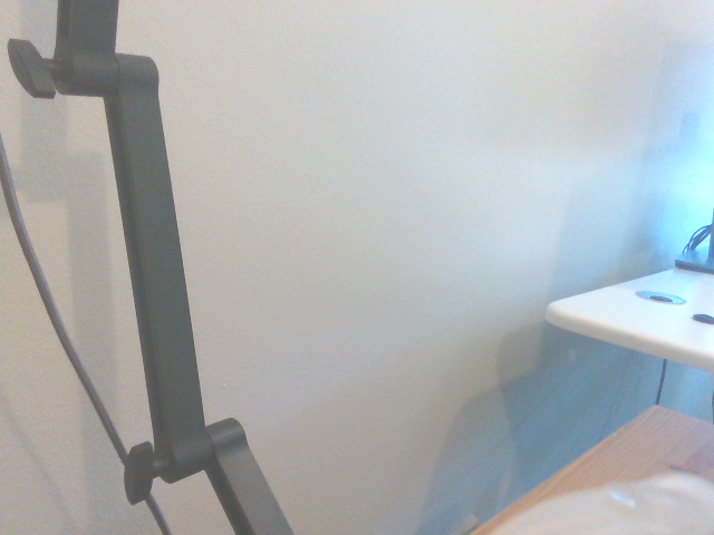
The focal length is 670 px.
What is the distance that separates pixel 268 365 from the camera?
2.160ft

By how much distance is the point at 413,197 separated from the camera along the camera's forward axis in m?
0.759

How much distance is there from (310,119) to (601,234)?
2.286 ft

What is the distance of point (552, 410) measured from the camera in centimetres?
117.8

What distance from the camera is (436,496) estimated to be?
95.7cm

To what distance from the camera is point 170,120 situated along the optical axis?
0.523 meters

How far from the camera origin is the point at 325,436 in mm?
747

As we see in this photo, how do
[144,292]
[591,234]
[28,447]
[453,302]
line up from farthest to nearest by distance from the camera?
[591,234]
[453,302]
[28,447]
[144,292]

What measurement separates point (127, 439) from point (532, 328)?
67.5cm

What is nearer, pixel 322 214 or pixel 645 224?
pixel 322 214

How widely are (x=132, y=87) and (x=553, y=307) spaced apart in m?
0.673

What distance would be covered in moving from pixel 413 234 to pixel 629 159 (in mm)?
570

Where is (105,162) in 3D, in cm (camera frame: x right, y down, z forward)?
(-18.2, -8.3, 49.8)

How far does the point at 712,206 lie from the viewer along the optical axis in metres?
1.524

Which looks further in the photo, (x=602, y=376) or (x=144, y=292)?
(x=602, y=376)

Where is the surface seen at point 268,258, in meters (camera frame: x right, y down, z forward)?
(-0.080, -0.016, 0.626)

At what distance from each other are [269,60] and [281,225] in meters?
0.146

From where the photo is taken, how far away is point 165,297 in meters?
0.401

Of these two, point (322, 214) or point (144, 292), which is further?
point (322, 214)

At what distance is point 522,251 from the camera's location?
3.173ft

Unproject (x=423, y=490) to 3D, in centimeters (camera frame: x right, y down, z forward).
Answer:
(9.5, 29.6, 92.8)

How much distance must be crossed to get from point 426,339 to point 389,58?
13.64 inches

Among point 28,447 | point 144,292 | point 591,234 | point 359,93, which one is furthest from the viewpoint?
point 591,234
